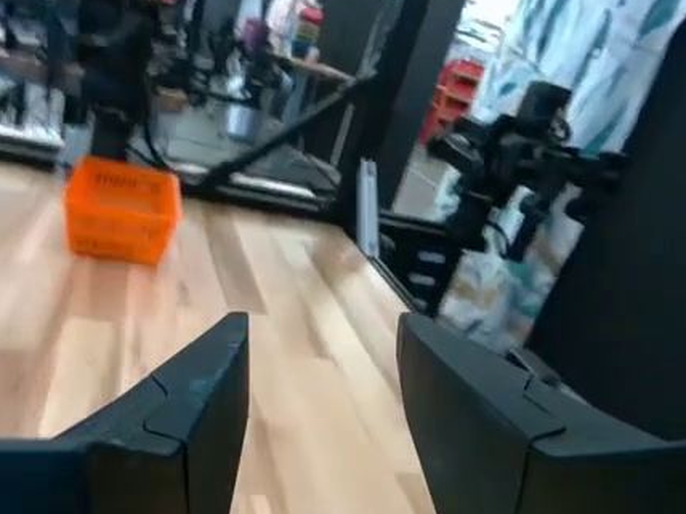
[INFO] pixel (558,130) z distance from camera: 82 cm
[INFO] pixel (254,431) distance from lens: 35 cm
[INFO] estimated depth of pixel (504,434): 7 cm
